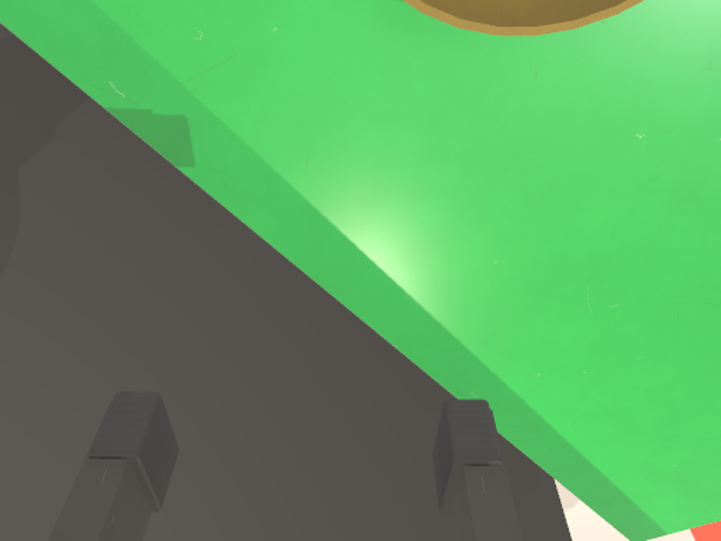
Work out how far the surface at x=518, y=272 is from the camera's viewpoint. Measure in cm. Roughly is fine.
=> 31 centimeters.
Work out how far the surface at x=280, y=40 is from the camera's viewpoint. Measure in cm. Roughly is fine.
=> 22 centimeters.
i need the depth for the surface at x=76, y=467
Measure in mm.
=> 221 millimeters.
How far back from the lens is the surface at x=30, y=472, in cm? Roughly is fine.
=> 21 centimeters.
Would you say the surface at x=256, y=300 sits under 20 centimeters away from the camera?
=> No.
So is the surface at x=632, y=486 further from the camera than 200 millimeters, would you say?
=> Yes.
